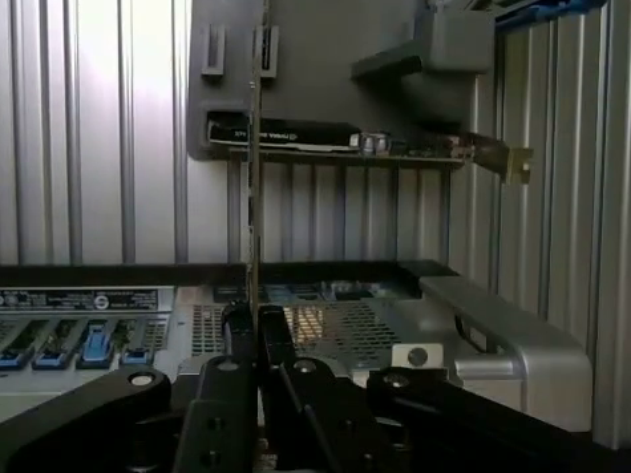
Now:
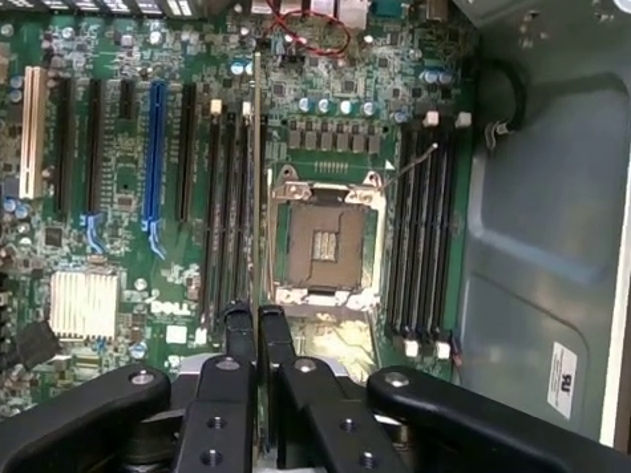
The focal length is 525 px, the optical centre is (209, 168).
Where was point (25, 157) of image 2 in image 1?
hidden
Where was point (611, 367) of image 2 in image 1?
out of view
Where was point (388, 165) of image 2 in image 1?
hidden
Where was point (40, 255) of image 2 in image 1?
out of view
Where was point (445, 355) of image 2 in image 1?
out of view
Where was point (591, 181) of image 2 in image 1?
out of view
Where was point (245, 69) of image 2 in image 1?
hidden
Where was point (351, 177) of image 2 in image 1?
hidden
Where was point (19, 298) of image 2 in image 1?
out of view
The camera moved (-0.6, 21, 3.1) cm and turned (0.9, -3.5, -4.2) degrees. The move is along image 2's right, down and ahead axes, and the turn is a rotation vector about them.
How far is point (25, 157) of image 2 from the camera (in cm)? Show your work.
Same point in image 1: hidden, so can't triangulate
Estimated depth ~ 33.9 cm
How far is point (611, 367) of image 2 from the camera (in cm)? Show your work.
Same point in image 1: out of view, so can't triangulate
Estimated depth ~ 19.6 cm
